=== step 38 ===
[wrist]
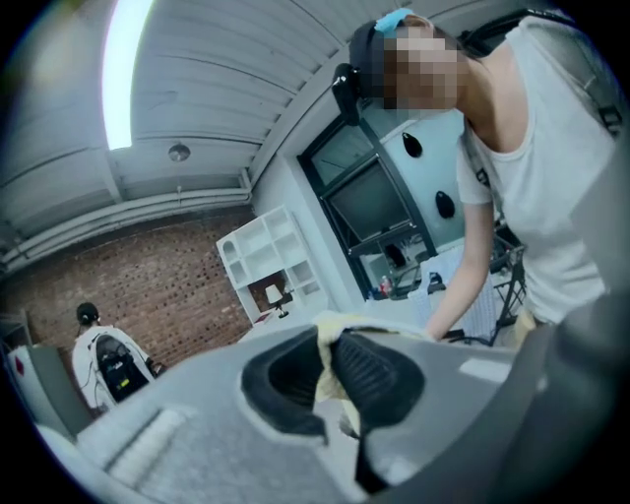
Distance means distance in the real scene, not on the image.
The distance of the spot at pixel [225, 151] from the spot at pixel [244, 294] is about 6 feet.
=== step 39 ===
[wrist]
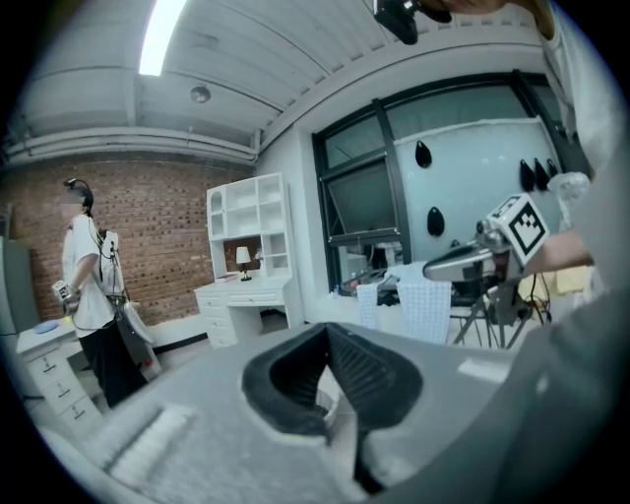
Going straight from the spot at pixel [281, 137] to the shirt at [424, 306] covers 8 feet.
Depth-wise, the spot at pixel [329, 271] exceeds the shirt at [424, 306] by 4 feet.
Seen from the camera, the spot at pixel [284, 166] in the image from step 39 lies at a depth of 6 feet.
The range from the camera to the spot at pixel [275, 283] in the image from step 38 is 6 feet.
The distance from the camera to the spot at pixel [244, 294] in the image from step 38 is 5 feet.
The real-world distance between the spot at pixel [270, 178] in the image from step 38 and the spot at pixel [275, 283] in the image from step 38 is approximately 4 feet.
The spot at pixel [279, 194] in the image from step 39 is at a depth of 5 feet.
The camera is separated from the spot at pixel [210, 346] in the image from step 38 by 4 feet.
